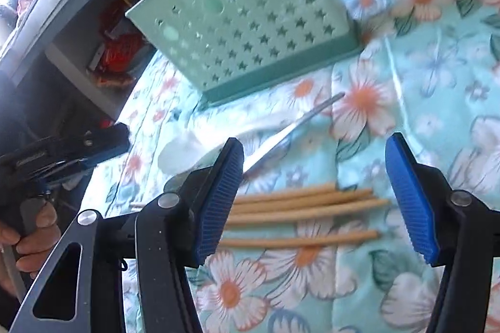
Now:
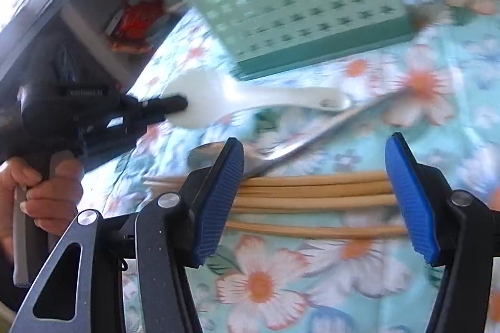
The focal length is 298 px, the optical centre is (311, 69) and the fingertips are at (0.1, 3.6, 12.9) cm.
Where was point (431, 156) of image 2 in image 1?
[374, 167]
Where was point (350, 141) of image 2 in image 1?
[299, 157]
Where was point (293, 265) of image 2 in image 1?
[256, 273]
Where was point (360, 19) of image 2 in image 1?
[305, 41]
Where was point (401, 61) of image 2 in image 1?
[346, 77]
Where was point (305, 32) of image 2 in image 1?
[257, 59]
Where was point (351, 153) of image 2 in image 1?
[301, 169]
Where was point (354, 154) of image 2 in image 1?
[303, 170]
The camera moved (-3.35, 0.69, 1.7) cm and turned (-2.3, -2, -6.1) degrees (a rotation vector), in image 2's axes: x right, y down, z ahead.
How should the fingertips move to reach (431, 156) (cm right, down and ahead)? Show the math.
In image 1: (374, 167)
Lens distortion: too large to triangulate
Estimated depth ≈ 16.9 cm
Right of the camera ≈ 7.5 cm
Down from the camera ≈ 5.4 cm
From the fingertips = (right, down, depth) − fingertips = (7.5, 5.4, 16.9) − (0.1, 3.6, 12.9) = (7.4, 1.8, 4.0) cm
Between the fingers? no
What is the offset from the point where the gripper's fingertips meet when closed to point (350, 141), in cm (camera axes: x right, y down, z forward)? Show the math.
In image 1: (299, 157)
Lens distortion: small
Corrected for the turn = (299, 157) rotated by (2.3, 2, 6.1) degrees = (301, 143)
Disparity in x = 301 − 350 = -49 px
Pixels from centre = 301 − 311 = -10 px
Depth = (focal length × move right − pixels from centre × move ahead) / disparity = (298 × (-3.35) − (-10) × 1.7) / (-49) = (-998.3 − (-17)) / (-49) = -981.3 / (-49) = 20.0 cm
Right of the camera ≈ 2.6 cm
Down from the camera ≈ 5.0 cm
From the fingertips = (right, down, depth) − fingertips = (2.6, 5.0, 20.0) − (0.1, 3.6, 12.9) = (2.5, 1.4, 7.1) cm
Between the fingers? no
